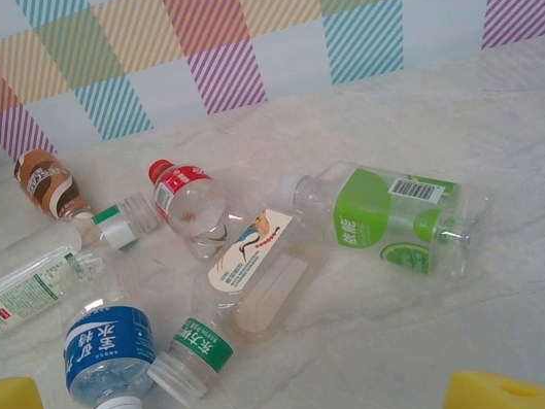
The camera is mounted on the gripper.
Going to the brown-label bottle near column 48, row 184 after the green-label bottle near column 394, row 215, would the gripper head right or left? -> left
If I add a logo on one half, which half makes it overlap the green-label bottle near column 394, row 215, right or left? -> right
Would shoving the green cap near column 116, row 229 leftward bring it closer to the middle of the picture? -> no
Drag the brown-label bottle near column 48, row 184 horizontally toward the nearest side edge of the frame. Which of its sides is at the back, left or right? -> right
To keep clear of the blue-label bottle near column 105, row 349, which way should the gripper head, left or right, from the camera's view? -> right
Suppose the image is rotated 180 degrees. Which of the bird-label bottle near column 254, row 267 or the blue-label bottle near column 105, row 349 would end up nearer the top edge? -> the blue-label bottle
